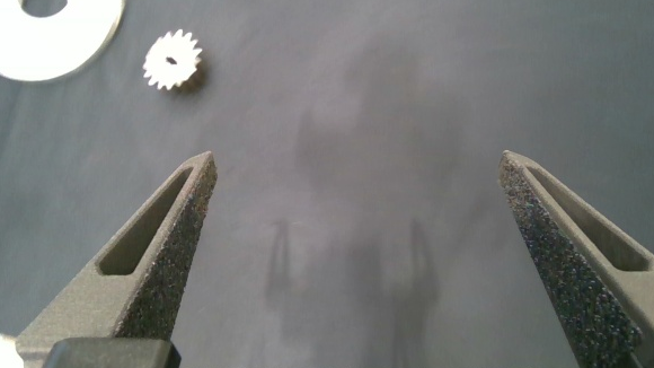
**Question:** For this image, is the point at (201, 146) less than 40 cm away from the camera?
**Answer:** Yes

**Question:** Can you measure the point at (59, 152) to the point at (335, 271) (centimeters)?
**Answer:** 25.3 cm

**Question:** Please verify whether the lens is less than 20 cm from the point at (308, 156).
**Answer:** No

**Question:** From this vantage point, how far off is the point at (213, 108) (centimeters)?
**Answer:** 30.5 cm

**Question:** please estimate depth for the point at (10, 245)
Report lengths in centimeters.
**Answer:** 29.7 cm

